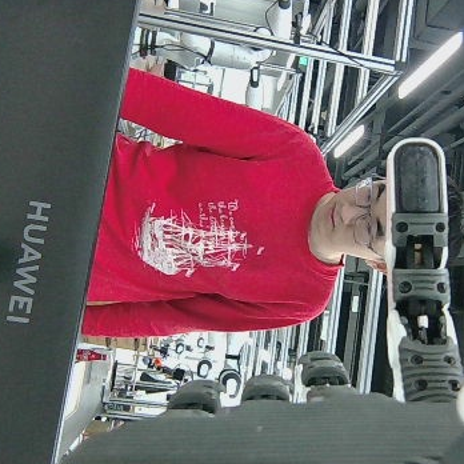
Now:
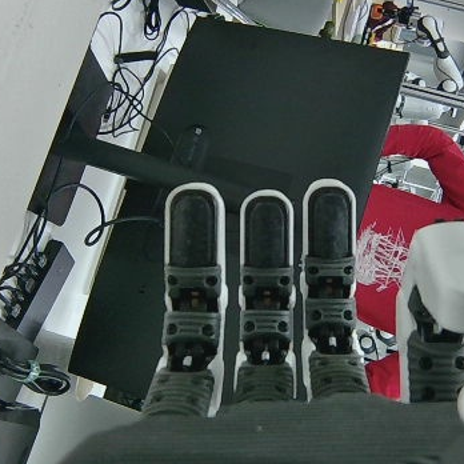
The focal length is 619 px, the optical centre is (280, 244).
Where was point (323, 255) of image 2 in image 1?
moved
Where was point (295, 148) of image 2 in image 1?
out of view
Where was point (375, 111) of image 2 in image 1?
[99, 79]
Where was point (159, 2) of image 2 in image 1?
out of view
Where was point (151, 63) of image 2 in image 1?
out of view
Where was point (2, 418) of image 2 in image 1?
out of view
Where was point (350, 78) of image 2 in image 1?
[58, 33]
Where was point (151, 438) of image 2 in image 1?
on the gripper
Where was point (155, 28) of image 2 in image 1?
out of view
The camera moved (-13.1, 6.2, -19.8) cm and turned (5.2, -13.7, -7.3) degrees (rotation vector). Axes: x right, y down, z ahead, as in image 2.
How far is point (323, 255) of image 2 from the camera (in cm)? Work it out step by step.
Same point in image 1: it moved, so can't triangulate
Estimated depth: about 21.7 cm
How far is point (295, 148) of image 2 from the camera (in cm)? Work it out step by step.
Same point in image 1: out of view, so can't triangulate
Estimated depth: about 80.2 cm
